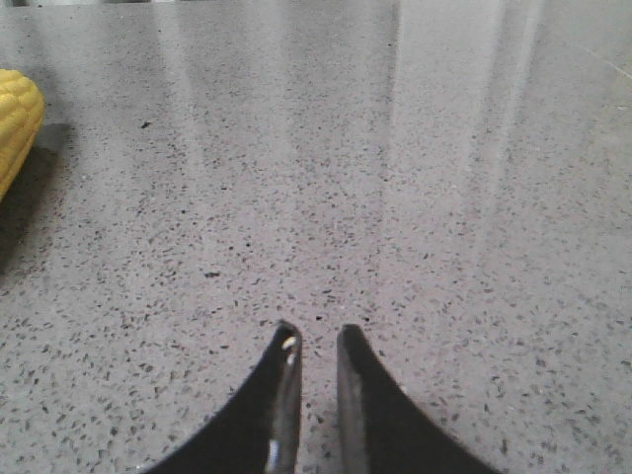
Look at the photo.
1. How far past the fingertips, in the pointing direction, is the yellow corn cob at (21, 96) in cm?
16.9
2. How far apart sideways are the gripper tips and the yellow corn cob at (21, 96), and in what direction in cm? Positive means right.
-15.6
